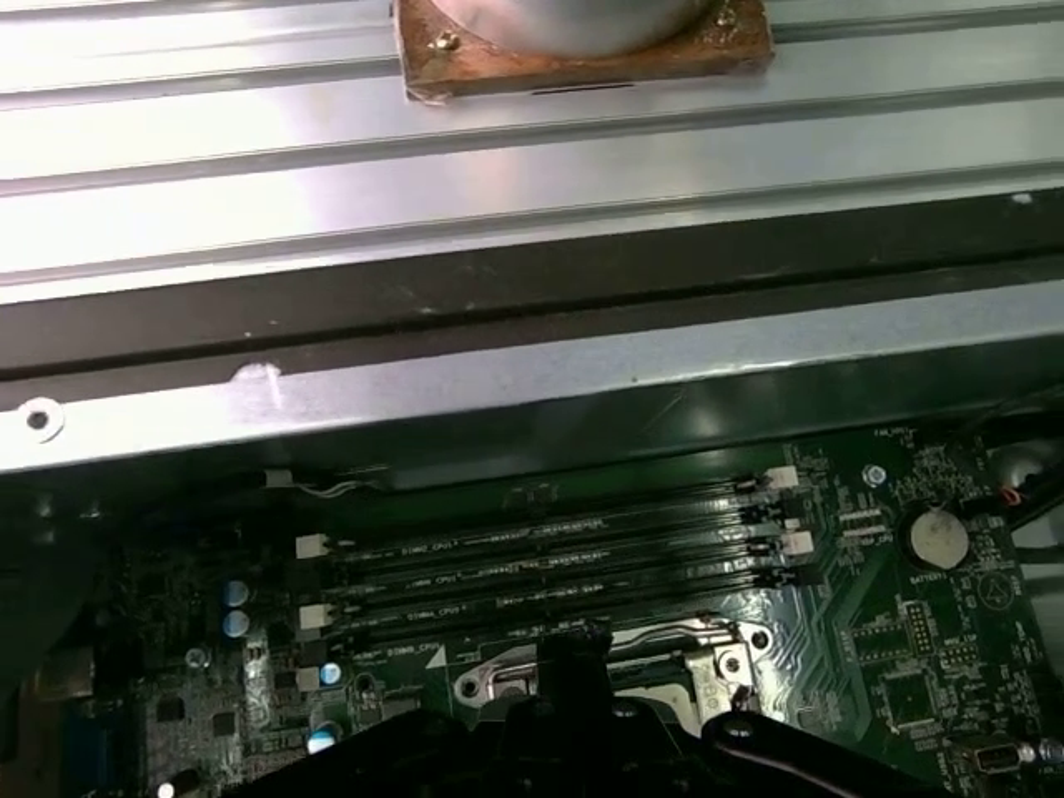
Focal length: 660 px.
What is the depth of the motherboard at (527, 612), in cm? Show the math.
Real span ≈ 30.5 cm
Edge pixels: (97, 612), (1031, 612)
Span in the image = 1031 - 97 = 934 px
Distance = focal length · real span / span in the image = 660 · 30.5 / 934 = 21.6 cm
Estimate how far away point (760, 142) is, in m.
0.280
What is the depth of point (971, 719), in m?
0.213
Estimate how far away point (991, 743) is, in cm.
20.3
